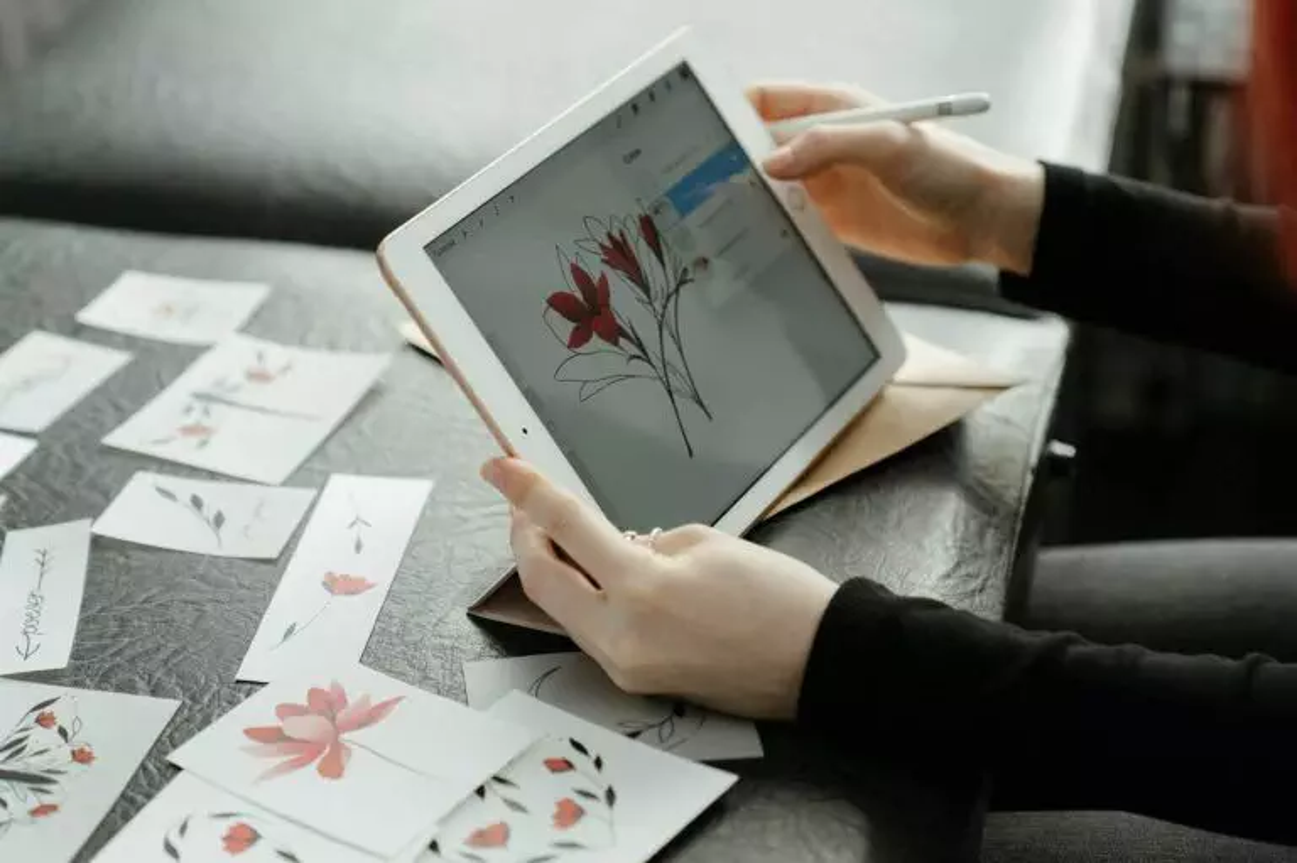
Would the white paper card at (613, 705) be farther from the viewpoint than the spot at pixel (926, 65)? nope
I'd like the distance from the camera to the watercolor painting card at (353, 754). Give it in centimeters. It's about 81.4 centimeters away.
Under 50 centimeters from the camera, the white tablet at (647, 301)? nope
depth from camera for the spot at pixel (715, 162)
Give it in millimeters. Around 960 millimeters.
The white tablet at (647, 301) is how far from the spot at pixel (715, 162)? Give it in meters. 0.075 meters
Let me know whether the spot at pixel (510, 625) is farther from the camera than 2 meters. nope
